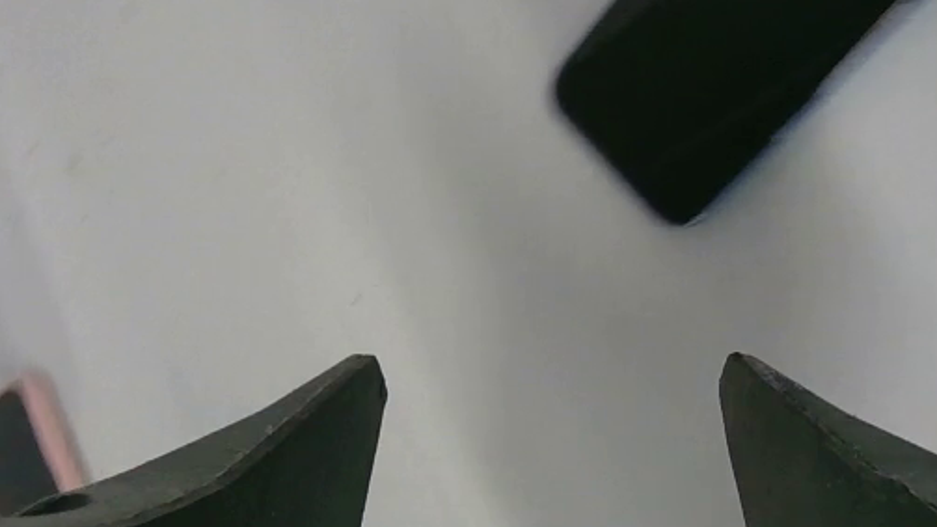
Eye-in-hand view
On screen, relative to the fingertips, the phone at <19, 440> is lower.
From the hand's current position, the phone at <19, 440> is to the left.
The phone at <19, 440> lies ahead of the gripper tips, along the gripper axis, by 11 cm.
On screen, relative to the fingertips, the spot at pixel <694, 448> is lower.
